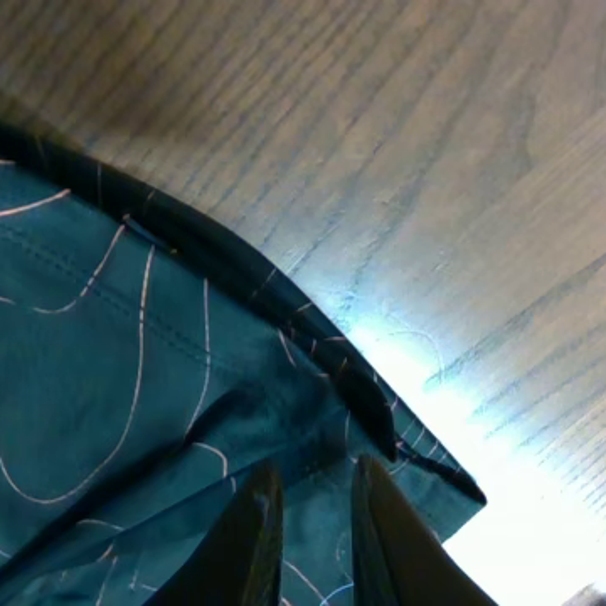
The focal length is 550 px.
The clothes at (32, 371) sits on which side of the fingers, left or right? left
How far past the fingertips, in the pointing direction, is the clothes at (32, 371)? 6.3 centimetres
